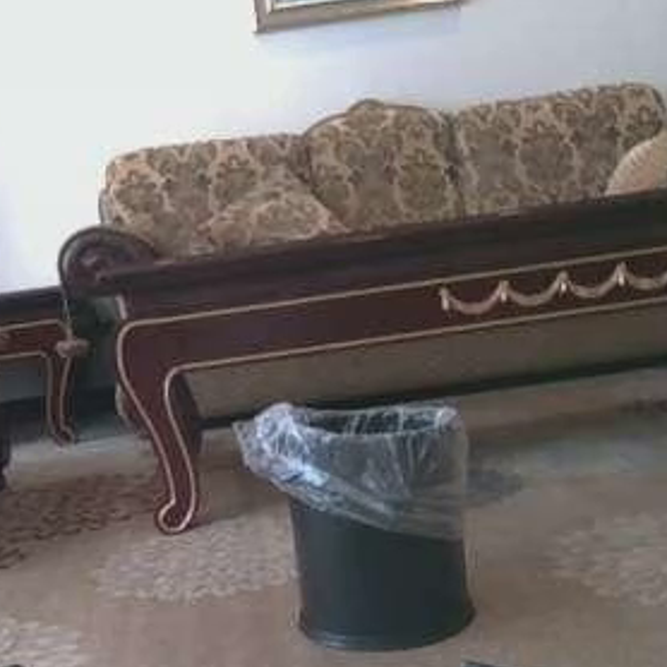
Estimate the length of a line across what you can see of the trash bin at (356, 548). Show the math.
True size ~ 32.5 cm
Endpoints: (351, 410), (361, 648)
Size in the image = sqrt((361 - 351)**2 + (648 - 410)**2) = 238 px
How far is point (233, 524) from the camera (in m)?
1.835
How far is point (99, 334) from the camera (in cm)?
311.1
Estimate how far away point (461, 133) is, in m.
3.437
